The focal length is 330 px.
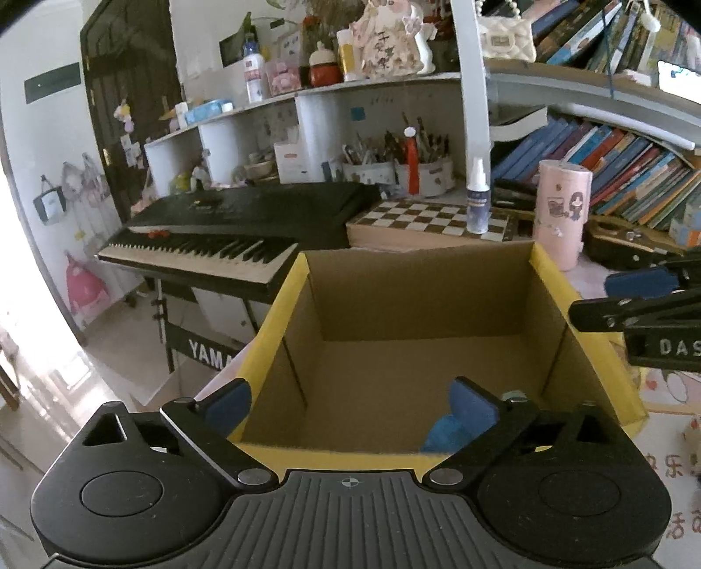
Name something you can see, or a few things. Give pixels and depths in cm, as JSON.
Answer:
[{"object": "open cardboard box", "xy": [419, 350], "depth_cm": 36.2}, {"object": "chessboard", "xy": [429, 220], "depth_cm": 54.7}, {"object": "spray bottle", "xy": [477, 196], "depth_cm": 44.9}, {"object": "black keyboard", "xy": [228, 232], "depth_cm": 72.0}, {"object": "pink canister", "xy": [563, 215], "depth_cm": 40.5}]

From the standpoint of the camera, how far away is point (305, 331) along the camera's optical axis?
12.51 inches

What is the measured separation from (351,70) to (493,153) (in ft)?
1.161

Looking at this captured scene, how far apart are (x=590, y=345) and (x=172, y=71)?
170.5cm

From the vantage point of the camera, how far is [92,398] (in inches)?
54.75

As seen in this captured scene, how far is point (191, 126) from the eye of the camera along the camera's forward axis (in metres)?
0.868

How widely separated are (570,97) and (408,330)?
0.670 m

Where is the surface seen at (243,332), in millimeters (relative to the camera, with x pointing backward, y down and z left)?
(-1348, 130, 467)

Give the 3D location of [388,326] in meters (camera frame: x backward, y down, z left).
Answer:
(-0.369, 0.028, -0.041)

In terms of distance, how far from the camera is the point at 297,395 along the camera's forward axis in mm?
289

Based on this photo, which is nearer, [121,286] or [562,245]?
[562,245]

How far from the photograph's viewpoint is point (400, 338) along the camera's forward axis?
37.8 centimetres

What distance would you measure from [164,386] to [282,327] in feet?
4.012

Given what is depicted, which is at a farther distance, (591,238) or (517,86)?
(517,86)

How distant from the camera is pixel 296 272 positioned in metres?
0.307

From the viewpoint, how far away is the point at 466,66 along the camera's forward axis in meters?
0.437

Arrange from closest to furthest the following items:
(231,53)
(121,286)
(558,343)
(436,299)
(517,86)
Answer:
(558,343)
(436,299)
(517,86)
(231,53)
(121,286)

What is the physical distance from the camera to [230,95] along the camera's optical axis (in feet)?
3.282
